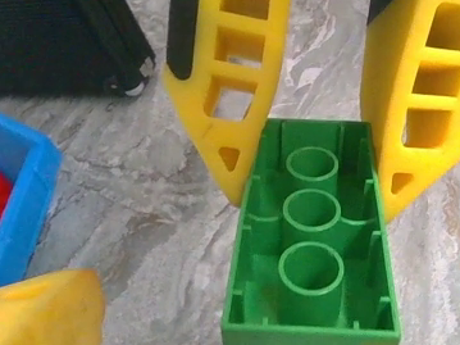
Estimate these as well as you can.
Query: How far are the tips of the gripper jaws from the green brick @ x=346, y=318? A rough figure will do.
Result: 2 centimetres.
